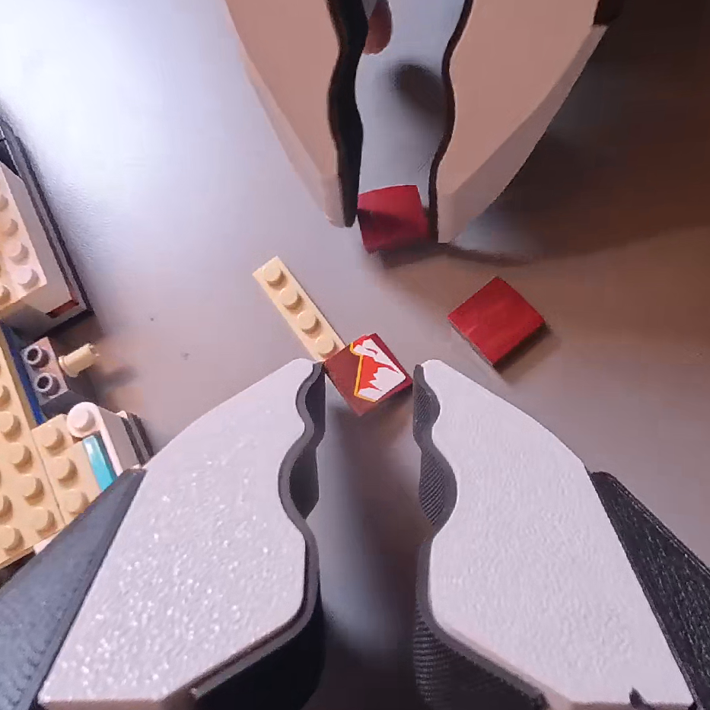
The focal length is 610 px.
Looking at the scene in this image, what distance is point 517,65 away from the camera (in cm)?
11.6

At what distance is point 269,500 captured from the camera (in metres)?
0.087

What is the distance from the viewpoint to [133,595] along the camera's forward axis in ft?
0.238

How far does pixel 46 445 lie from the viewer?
0.441 ft

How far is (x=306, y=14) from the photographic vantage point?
12.0cm

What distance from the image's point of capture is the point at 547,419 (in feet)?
0.460

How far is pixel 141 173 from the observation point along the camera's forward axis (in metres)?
0.181

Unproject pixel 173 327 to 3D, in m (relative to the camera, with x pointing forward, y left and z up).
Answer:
(0.164, 0.048, 0.006)

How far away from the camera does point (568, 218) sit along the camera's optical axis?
0.512 ft

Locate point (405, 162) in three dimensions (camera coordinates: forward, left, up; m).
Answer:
(0.169, -0.014, 0.050)

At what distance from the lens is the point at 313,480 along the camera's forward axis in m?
0.107
